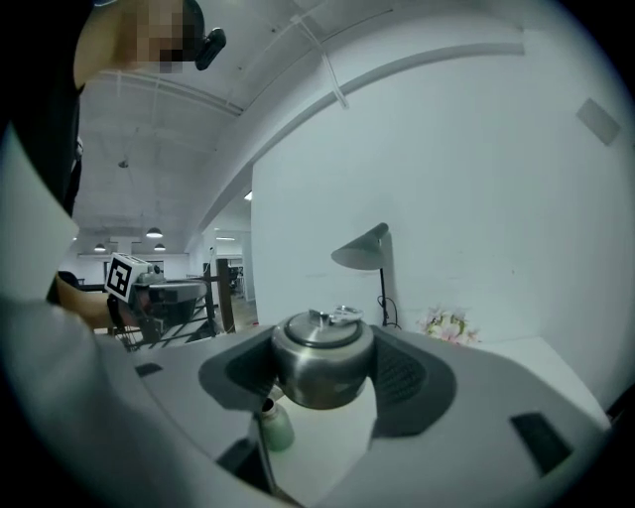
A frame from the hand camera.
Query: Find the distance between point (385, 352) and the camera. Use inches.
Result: 3
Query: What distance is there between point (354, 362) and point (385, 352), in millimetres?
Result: 20
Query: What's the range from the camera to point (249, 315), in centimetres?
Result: 309
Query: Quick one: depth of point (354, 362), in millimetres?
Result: 74
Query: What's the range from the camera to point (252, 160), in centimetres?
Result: 127
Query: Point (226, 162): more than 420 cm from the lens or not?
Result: no
